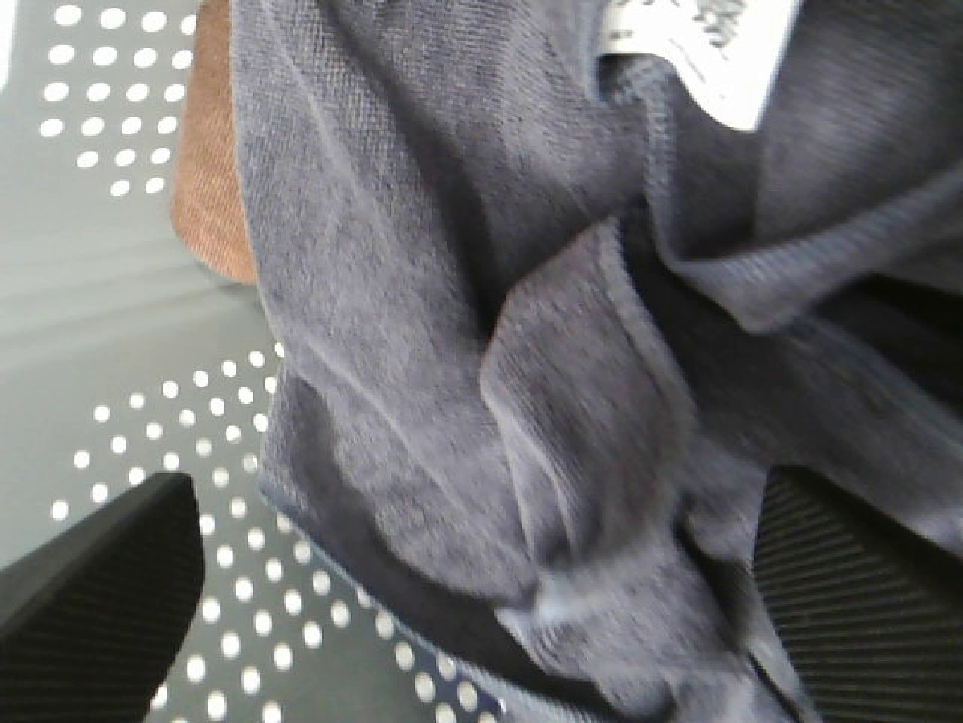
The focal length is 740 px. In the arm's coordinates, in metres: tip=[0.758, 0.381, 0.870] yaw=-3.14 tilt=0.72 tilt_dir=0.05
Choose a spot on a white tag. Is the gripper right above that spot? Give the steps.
White tag: pixel (724, 45)
Going straight down, the gripper lands at: (599, 437)
Gap right in the picture ≈ 0.014 m
Gap up in the picture ≈ 0.073 m
Picture right, in the arm's axes = (cos(yaw), sin(yaw)) = (cos(-3.14), sin(-3.14)) = (-1.000, -0.002)
Picture up, in the arm's axes = (-sin(yaw), cos(yaw)) = (0.002, -1.000)
Move = gap right * picture right + gap up * picture up = 0.014 * (-1.000, -0.002) + 0.073 * (0.002, -1.000) = (-0.014, -0.073) m
Goal = tip + move = (0.758, 0.381) + (-0.014, -0.073) = (0.744, 0.308) m
Length of the move = sqrt((-0.014)^2 + (-0.073)^2) = 0.074 m
Lined up (within 0.02 m)? 0.074 >= 0.02, so no
